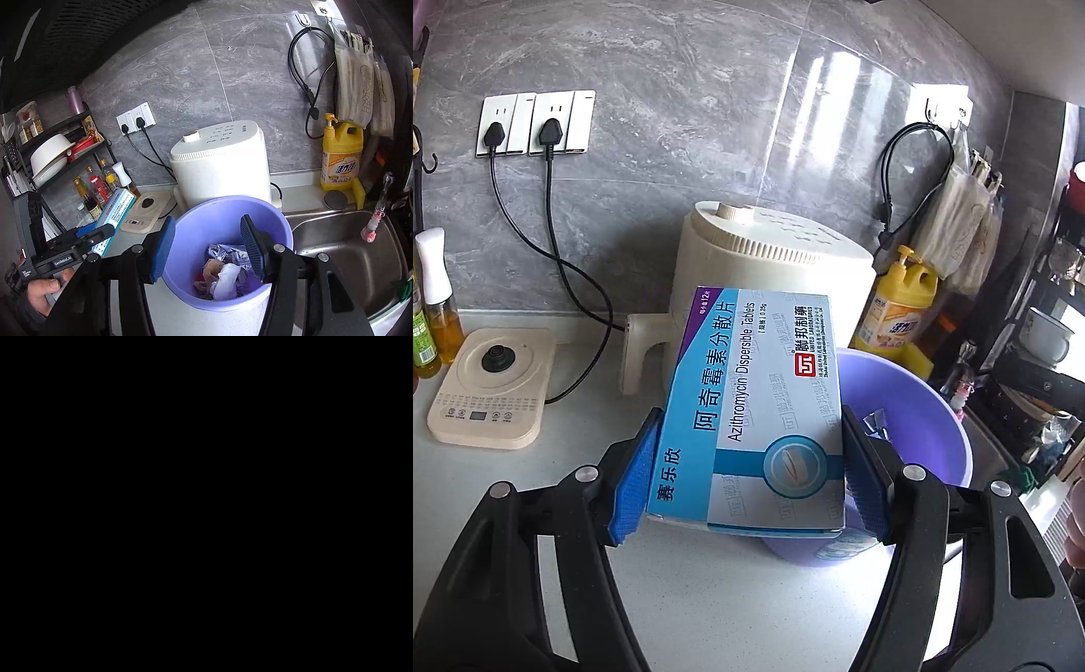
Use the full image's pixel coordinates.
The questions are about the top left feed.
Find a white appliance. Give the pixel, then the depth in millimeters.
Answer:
(219, 165), 271 millimeters

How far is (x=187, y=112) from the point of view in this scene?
0.469 meters

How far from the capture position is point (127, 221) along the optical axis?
54.2cm

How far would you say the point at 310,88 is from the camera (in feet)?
1.036

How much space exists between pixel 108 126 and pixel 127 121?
137 mm

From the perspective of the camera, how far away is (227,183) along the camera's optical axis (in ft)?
0.935

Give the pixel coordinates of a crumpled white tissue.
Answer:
(225, 281)

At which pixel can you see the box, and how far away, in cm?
(116,214), 18.7 cm

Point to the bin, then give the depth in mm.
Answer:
(224, 206), 285 mm

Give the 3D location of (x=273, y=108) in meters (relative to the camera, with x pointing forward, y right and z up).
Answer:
(0.391, 0.191, 0.195)

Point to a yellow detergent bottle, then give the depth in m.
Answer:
[340, 154], 0.317 m

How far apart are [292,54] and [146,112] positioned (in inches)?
19.48

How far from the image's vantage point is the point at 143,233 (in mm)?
497

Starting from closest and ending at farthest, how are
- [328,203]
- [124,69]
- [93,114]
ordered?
[328,203]
[124,69]
[93,114]

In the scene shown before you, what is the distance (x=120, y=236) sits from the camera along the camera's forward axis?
51.2cm

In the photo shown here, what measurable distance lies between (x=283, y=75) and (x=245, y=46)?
0.129 meters

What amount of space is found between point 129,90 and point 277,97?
500 millimetres

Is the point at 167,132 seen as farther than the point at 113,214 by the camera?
Yes

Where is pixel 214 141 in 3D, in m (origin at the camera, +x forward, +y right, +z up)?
(0.291, 0.016, 0.066)

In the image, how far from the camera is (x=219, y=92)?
1.342ft

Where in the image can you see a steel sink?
(346, 253)

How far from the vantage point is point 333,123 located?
0.307 m

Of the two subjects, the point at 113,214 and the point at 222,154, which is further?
the point at 222,154
